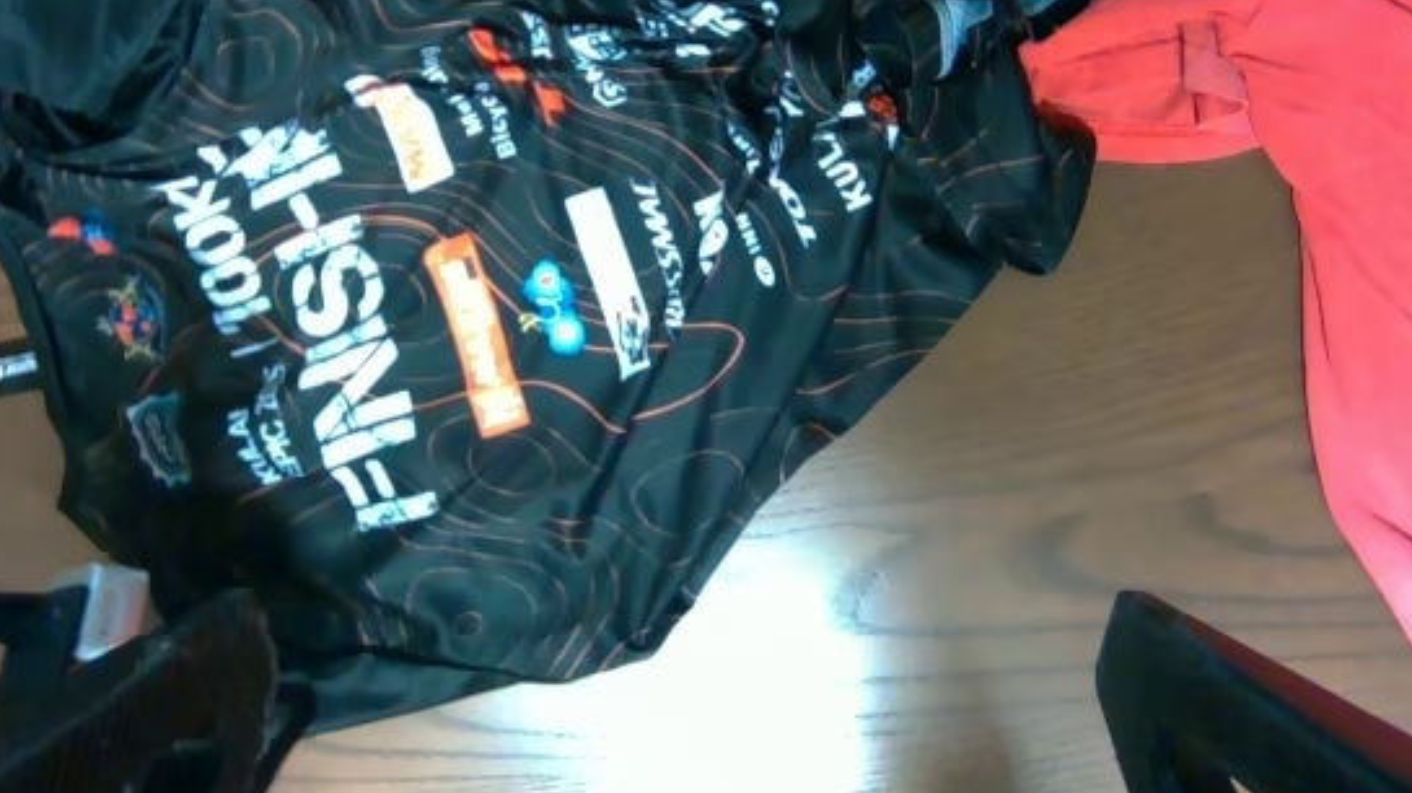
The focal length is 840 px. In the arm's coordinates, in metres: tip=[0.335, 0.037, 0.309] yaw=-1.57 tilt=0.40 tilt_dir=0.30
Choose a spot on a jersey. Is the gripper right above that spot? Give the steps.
Jersey: at (501, 190)
Going straight down, the gripper lands at: (764, 394)
Gap right in the picture ≈ -0.131 m
Gap up in the picture ≈ 0.099 m
Picture right, in the arm's axes = (cos(yaw), sin(yaw)) = (cos(-1.57), sin(-1.57)) = (0.001, -1.000)
Picture up, in the arm's axes = (-sin(yaw), cos(yaw)) = (1.000, 0.001)
Move = gap right · picture right + gap up · picture up = -0.131 · (0.001, -1.000) + 0.099 · (1.000, 0.001) = (0.099, 0.131) m
Goal = tip + move = (0.335, 0.037) + (0.099, 0.131) = (0.434, 0.168) m
Distance to move = √(0.099² + 0.131²) = 0.164 m
Lined up (within 0.02 m)? 0.164 ≥ 0.02, so no
